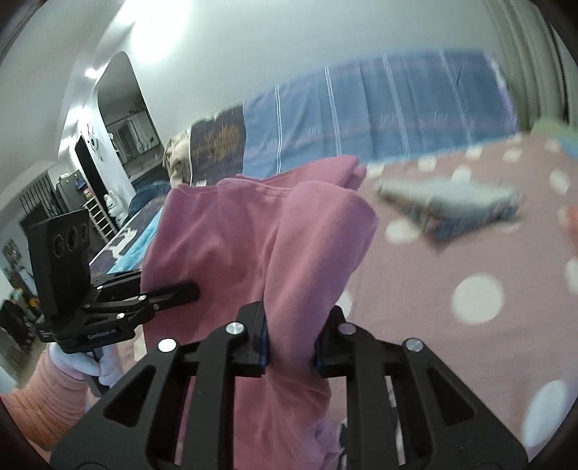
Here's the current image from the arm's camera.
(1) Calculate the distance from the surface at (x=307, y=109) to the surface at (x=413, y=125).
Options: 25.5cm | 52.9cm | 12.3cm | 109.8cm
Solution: 52.9cm
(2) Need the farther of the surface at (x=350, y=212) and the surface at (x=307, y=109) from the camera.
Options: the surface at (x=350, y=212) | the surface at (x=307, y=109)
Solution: the surface at (x=307, y=109)
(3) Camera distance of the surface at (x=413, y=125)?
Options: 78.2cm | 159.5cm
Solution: 78.2cm
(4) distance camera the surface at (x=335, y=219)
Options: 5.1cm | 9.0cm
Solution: 9.0cm
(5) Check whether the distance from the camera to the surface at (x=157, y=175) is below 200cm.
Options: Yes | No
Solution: No
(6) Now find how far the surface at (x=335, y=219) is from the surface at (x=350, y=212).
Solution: 0.7cm.
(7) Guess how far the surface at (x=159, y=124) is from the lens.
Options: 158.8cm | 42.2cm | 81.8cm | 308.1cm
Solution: 158.8cm
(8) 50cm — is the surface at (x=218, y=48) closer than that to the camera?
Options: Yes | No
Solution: No
